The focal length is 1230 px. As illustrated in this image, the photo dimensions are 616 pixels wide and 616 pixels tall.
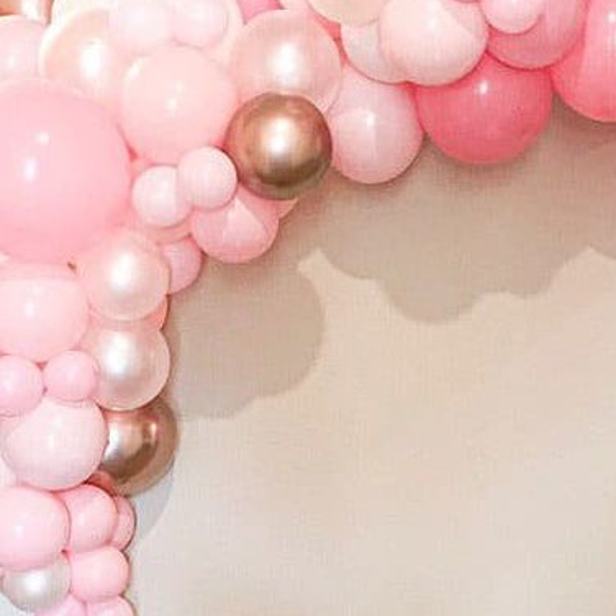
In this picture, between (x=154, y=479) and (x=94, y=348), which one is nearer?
(x=94, y=348)

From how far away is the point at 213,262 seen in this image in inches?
97.8

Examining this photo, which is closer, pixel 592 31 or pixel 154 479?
pixel 592 31

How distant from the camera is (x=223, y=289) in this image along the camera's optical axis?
2.47 m

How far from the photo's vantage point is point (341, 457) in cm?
243

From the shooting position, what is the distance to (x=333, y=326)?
245cm

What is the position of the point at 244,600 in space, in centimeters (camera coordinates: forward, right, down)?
(243, -13, 58)

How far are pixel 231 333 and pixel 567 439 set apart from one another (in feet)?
2.29

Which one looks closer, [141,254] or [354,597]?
[141,254]

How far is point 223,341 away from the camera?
8.08ft

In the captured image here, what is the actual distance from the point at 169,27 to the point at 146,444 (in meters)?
0.73

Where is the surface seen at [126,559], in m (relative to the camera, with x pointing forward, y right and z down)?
(2.39, -0.35, 0.49)

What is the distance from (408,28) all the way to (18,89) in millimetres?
607

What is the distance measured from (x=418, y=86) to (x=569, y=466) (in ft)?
2.71

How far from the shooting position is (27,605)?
2.10 m

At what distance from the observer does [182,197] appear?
6.47 ft

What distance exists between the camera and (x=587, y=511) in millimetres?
2381

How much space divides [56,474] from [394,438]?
72 centimetres

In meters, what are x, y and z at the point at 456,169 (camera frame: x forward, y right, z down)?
(2.44, 0.29, -0.27)

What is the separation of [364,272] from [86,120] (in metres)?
0.71

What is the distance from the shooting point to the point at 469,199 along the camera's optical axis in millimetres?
2440
